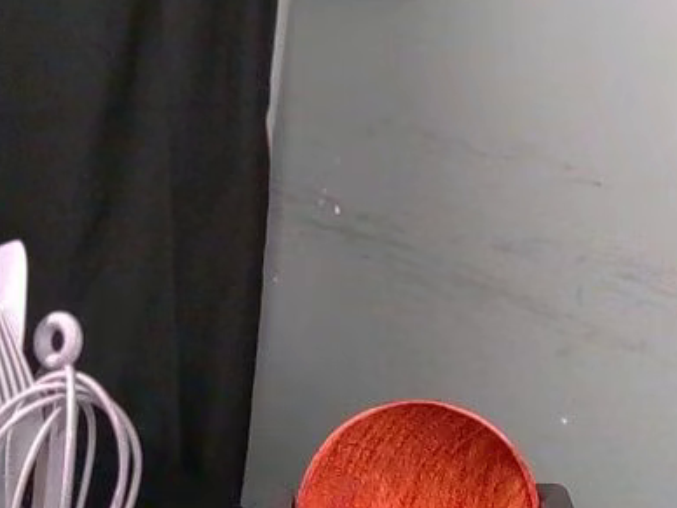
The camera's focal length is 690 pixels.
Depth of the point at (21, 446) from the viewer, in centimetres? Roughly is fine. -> Approximately 21 cm.
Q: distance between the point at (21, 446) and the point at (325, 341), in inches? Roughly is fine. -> About 26 in, straight-line.
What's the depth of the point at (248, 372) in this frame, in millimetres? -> Depth: 940 mm.
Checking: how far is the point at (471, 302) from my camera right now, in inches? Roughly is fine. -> Around 29 in.
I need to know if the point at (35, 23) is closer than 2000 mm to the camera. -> yes
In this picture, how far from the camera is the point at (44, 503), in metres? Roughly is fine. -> The depth is 0.21 m.
